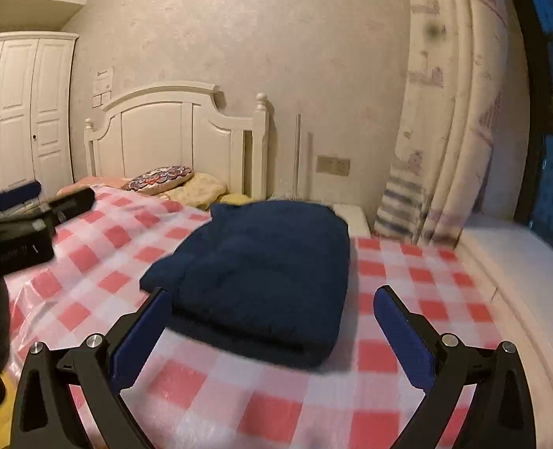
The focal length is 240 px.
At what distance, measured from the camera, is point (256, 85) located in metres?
1.208

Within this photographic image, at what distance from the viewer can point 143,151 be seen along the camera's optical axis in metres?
1.446

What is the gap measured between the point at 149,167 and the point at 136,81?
68.9 cm

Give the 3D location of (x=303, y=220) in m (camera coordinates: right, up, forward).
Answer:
(0.047, 0.007, 0.410)

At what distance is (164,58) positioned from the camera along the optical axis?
123.0 cm

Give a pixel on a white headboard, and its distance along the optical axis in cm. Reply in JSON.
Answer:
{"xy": [177, 135], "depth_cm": 135.5}

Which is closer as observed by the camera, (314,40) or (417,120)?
(417,120)

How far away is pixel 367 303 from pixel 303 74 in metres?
1.213

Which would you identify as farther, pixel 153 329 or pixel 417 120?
pixel 417 120

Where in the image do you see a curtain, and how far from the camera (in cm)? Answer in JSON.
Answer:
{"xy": [448, 119], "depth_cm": 59.6}

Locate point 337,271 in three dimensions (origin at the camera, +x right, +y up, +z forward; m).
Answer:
(0.085, -0.065, 0.326)

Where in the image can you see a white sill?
[514,260]

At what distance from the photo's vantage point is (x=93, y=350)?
56 millimetres

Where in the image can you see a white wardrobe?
(16, 111)

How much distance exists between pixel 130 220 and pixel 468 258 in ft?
2.990

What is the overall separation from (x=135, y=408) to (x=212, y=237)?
0.915 ft

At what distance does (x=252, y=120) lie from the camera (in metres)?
1.223

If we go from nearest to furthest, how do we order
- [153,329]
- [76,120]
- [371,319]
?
[153,329]
[371,319]
[76,120]

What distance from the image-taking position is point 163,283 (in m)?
0.278

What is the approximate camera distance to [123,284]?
38.5 centimetres

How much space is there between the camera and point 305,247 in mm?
338
